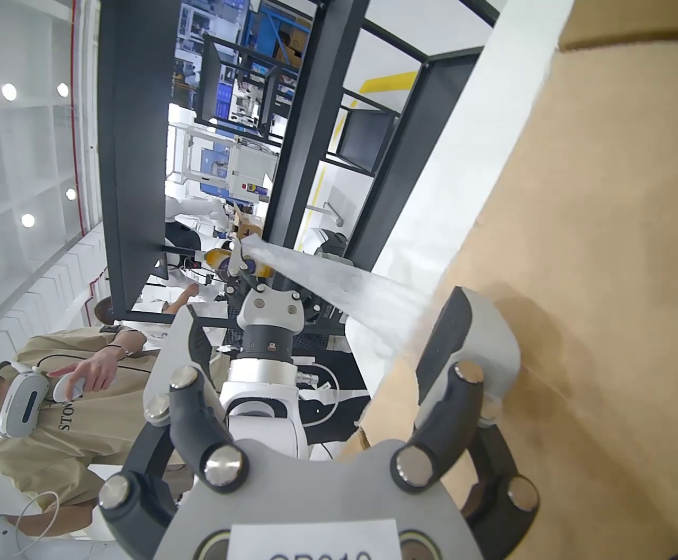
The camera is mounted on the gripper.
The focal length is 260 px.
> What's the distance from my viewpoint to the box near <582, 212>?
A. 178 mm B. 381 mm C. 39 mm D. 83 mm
D. 83 mm
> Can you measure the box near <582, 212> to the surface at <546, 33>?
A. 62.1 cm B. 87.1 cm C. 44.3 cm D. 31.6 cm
D. 31.6 cm
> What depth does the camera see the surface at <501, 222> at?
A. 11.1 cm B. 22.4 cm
A. 11.1 cm
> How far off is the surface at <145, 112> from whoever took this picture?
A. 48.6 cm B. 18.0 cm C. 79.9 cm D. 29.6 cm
A. 48.6 cm
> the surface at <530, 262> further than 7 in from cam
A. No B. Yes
A. No
